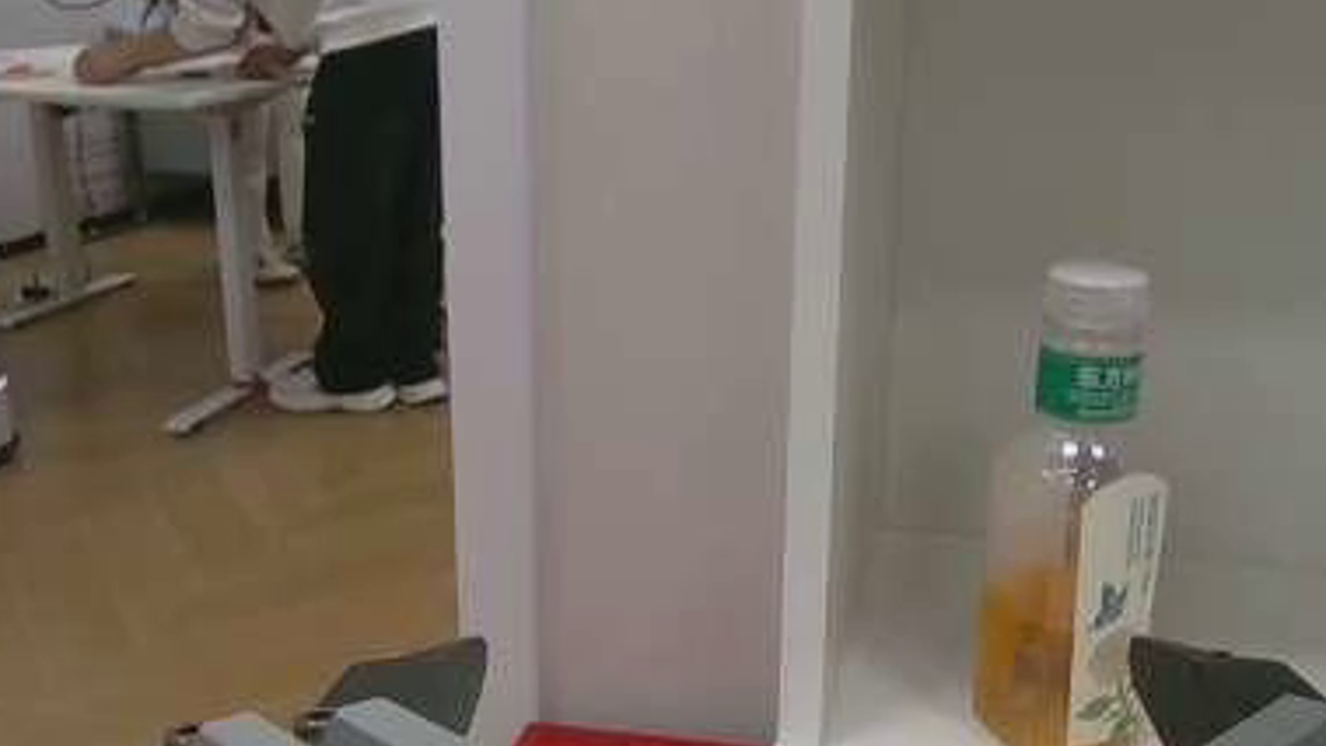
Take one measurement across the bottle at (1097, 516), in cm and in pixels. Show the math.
Actual span ~ 6.7 cm
Edges: (992, 507), (1163, 522)
Span in pixels = sqrt((1163 - 992)**2 + (522 - 507)**2) = 172 px
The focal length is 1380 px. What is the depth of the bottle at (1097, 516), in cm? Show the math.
Distance from the camera = focal length * actual span / span in pixels = 1380 * 6.7 / 172 = 53.8 cm
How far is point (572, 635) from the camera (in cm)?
86.8
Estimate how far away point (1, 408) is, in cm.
281.8
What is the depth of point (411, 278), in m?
3.118
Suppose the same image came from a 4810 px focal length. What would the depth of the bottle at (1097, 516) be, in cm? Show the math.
Distance from the camera = focal length * actual span / span in pixels = 4810 * 6.7 / 172 = 187.4 cm
